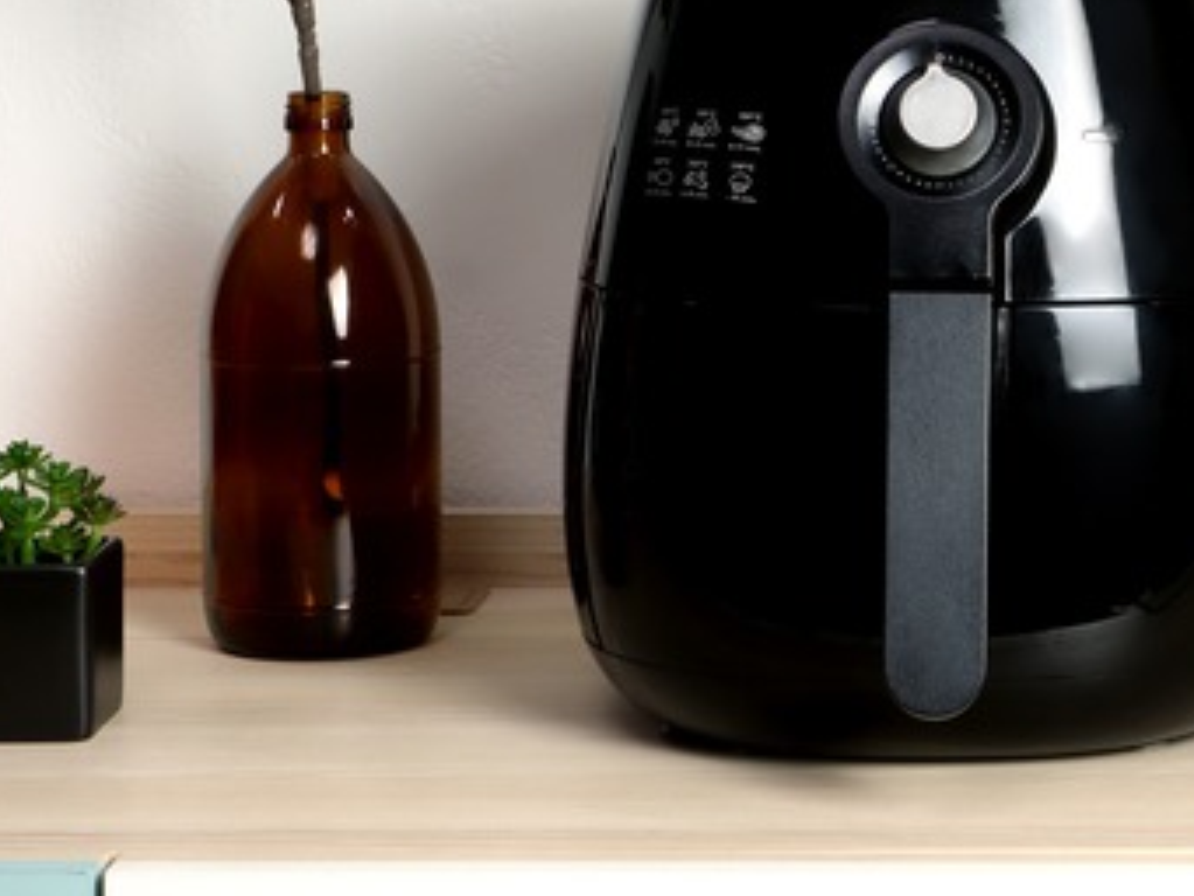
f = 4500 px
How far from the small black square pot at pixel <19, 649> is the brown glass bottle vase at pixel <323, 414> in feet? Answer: About 0.7 ft
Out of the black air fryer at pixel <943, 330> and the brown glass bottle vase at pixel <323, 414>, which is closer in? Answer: The black air fryer
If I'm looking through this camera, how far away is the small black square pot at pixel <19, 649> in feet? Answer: About 5.4 ft
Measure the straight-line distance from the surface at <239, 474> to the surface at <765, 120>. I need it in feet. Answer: About 1.1 ft
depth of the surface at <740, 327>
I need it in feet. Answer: About 5.2 ft
